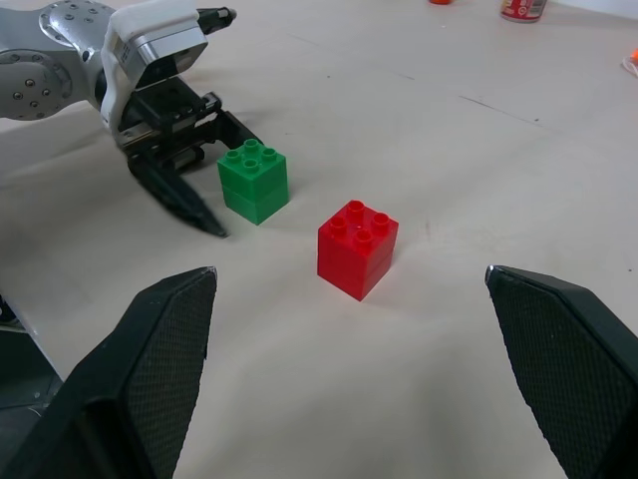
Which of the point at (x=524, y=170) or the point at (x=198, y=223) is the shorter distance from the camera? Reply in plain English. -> the point at (x=198, y=223)
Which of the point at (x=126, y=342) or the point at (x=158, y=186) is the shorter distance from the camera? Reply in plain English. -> the point at (x=126, y=342)
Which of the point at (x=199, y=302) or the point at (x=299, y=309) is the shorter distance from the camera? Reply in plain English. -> the point at (x=199, y=302)
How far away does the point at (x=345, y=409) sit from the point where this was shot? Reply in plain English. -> Approximately 6.7 inches.
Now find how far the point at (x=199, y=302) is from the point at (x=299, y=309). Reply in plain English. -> I'd say 4.9 inches.
